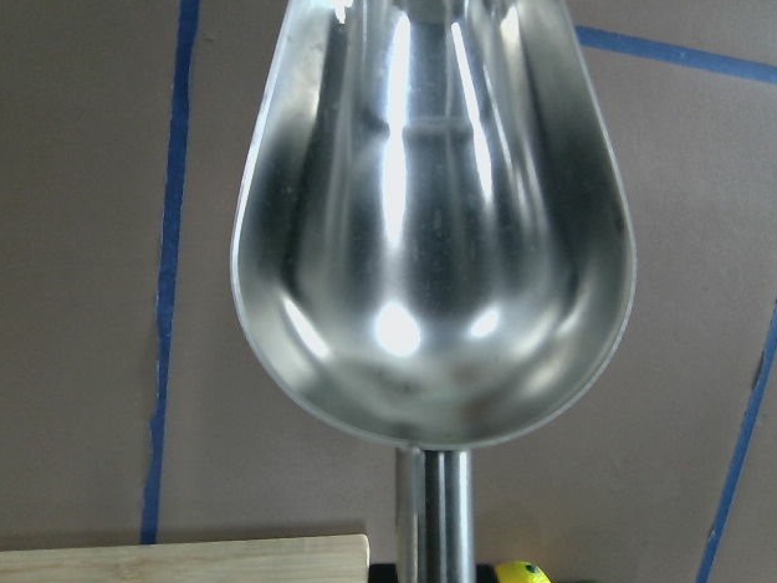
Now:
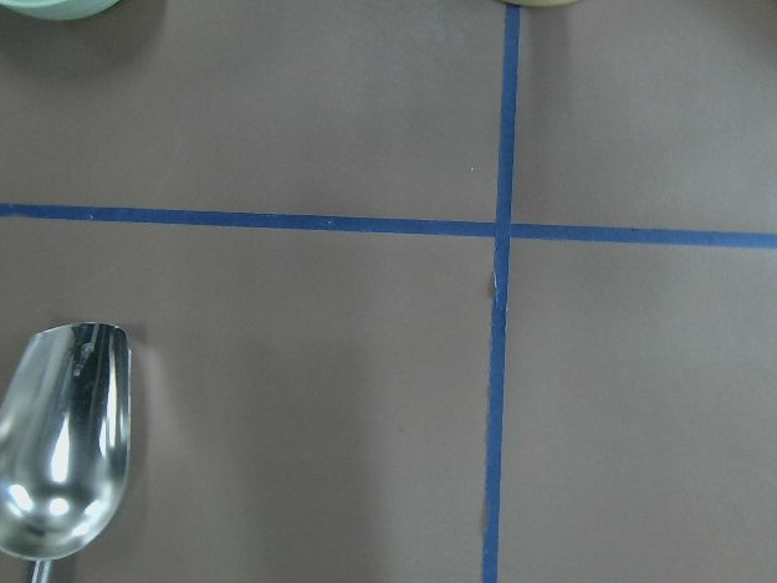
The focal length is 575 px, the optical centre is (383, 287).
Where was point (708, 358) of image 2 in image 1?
out of view
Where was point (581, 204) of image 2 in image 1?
out of view
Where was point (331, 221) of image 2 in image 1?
[683, 55]
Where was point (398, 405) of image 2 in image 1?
[707, 265]
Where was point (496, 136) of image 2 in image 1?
out of view
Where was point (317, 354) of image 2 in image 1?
[641, 206]
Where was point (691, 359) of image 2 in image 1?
out of view
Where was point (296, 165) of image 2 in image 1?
out of view
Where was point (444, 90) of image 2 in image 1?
out of view
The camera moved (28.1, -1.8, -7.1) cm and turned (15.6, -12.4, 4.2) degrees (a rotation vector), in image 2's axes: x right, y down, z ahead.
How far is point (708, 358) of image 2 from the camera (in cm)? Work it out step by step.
In image 1: out of view, so can't triangulate
Depth ≈ 38.0 cm
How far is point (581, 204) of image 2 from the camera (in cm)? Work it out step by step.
In image 1: out of view, so can't triangulate
Depth ≈ 38.8 cm
